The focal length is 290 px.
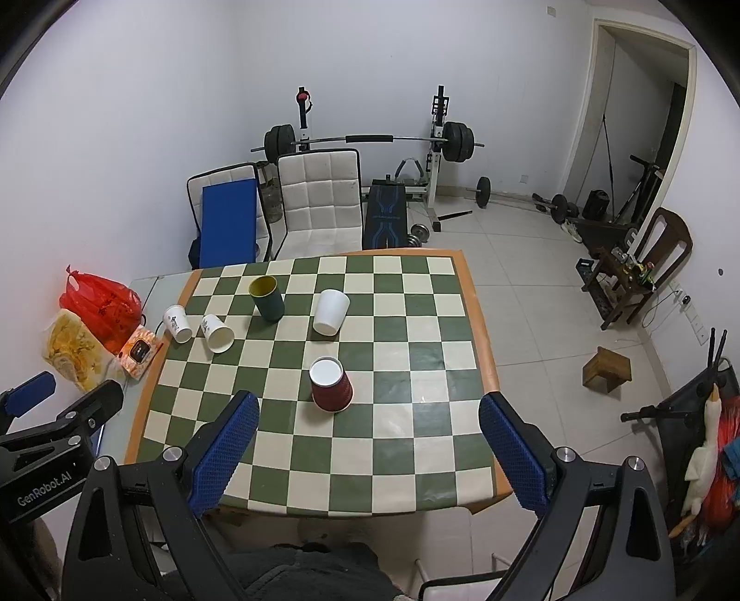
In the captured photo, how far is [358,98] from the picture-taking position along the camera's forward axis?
154.9cm

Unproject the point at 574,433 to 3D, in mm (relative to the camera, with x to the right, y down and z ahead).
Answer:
(1102, 640, 1128)

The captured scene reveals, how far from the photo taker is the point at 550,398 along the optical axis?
1.27m

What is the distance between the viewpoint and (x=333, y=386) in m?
0.50

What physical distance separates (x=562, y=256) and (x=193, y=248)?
263.4cm

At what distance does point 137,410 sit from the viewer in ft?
1.77

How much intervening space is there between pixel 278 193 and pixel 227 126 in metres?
0.71

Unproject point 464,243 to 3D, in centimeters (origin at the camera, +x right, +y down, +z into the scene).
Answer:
(73.2, -53.6, 204.3)

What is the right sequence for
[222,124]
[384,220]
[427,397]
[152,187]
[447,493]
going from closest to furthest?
[447,493] → [427,397] → [152,187] → [222,124] → [384,220]

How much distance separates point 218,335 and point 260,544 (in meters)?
1.01

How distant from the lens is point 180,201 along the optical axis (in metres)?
1.02

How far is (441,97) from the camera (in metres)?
1.48

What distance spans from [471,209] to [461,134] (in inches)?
34.54

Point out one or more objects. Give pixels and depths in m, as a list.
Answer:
- dark green cup (267, 297): 0.640 m
- checkered table (416, 467): 0.495 m
- plain white cup (329, 311): 0.657 m
- red paper cup (329, 385): 0.495 m

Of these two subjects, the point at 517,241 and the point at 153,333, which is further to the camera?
the point at 517,241

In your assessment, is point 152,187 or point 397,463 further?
point 152,187

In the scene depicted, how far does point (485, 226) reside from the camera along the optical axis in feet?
7.22

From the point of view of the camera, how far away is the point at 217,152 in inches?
50.33
